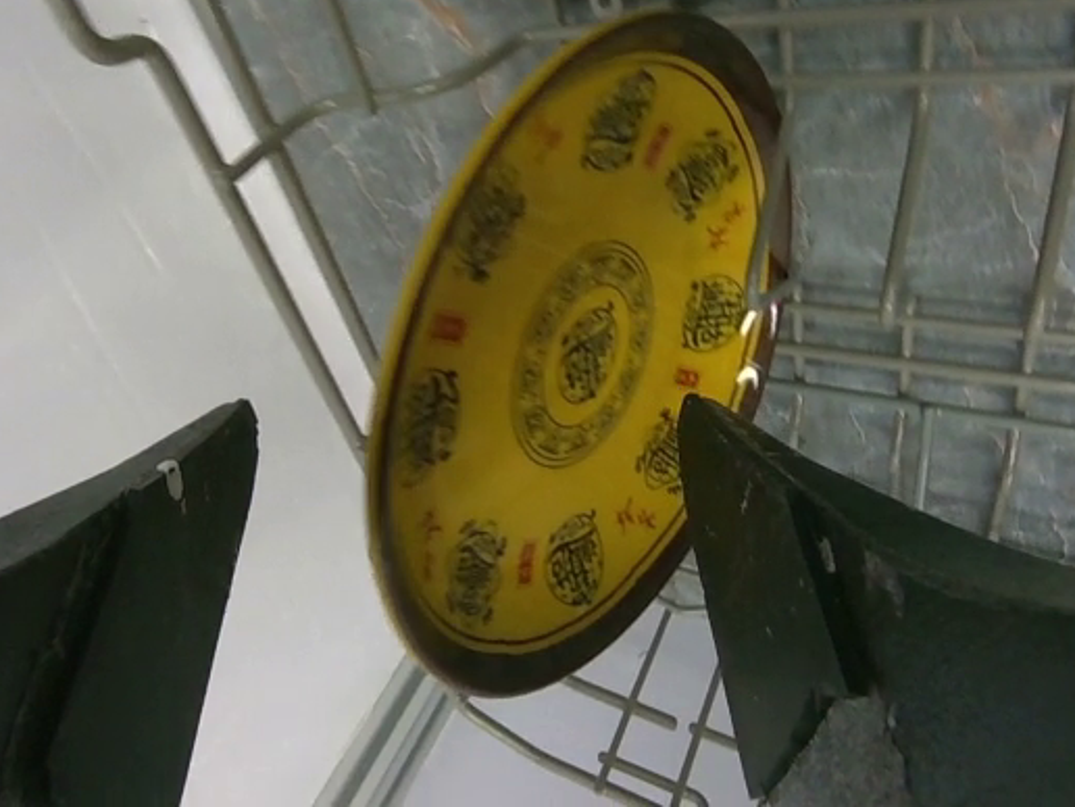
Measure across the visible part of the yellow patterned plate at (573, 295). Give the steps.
Actual span ≈ 14.4 cm
Edge pixels: (446, 680), (709, 22)
Span in pixels = √((709 − 446)² + (680 − 22)²) = 709 px
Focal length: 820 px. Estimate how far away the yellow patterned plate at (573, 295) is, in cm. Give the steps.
Depth = focal length × actual span ÷ span in pixels = 820 × 14.4 ÷ 709 = 16.7 cm
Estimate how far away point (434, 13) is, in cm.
23.9
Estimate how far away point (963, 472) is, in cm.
25.1
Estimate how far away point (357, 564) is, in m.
0.44
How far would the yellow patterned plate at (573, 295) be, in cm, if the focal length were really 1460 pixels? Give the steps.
Depth = focal length × actual span ÷ span in pixels = 1460 × 14.4 ÷ 709 = 29.7 cm
